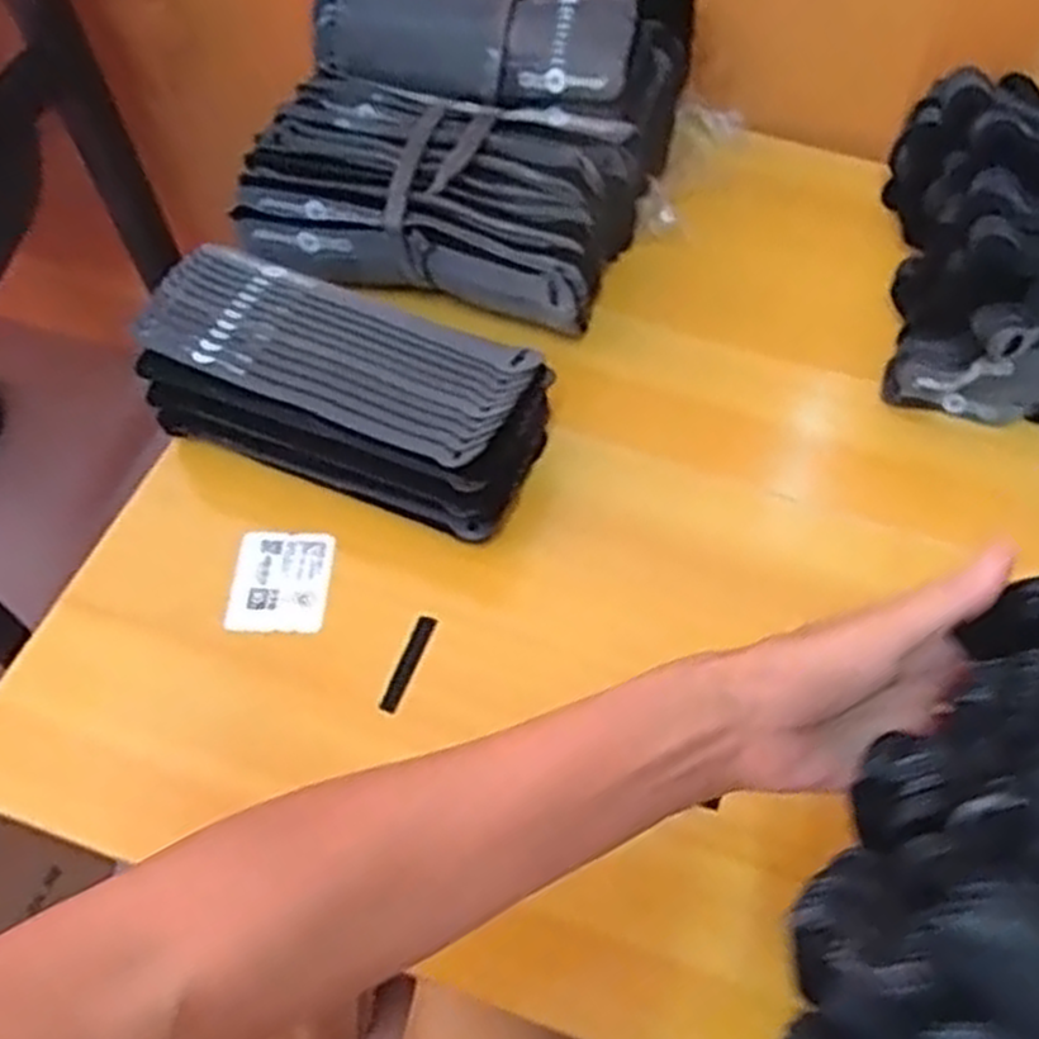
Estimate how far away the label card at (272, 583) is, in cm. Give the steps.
Edge pixels: (231, 582), (330, 582)
Actual size ≈ 5.2 cm
Size in the image = 330 - 231 = 99 px
Focal length ≈ 1000 px
Depth = focal length * actual size / size in the image = 1000 * 5.2 / 99 = 52.5 cm
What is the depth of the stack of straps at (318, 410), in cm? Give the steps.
Edge pixels: (137, 324), (538, 459)
Actual size ≈ 22.5 cm
Size in the image = sqrt((538 - 137)^2 + (459 - 324)^2) = 423 px
Depth = focal length * actual size / size in the image = 1000 * 22.5 / 423 = 53.2 cm
